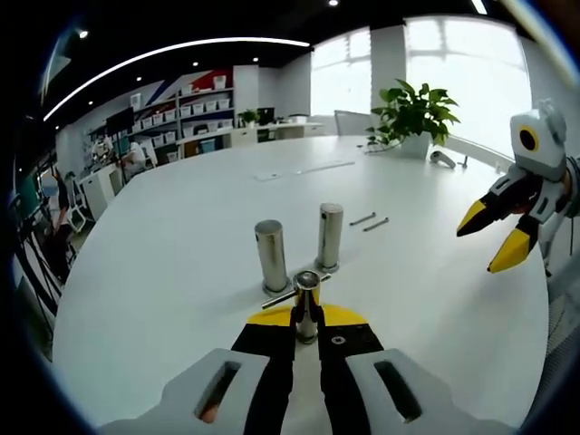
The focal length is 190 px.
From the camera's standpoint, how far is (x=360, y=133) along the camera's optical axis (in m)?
1.339

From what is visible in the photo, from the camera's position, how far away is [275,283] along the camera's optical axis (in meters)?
0.149

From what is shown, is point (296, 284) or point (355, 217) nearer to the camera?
point (296, 284)

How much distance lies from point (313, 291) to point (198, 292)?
0.405ft

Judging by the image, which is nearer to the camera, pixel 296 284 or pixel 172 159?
pixel 296 284

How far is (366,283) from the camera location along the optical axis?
0.163m

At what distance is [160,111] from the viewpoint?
10.554 ft

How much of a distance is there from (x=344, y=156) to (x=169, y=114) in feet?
16.263

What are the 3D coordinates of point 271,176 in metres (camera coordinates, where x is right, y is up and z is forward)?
(-0.070, 0.103, 0.427)

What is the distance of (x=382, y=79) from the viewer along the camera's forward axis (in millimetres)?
2104

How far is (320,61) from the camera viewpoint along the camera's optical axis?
313.6 cm

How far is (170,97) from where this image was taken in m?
3.299

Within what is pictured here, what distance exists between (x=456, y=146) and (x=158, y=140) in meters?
5.815

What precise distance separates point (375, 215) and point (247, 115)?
3.253 metres

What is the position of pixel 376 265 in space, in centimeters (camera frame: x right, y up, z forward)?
(7.6, -4.6, 18.3)

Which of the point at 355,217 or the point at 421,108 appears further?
the point at 421,108

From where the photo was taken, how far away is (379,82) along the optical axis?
2.180 metres
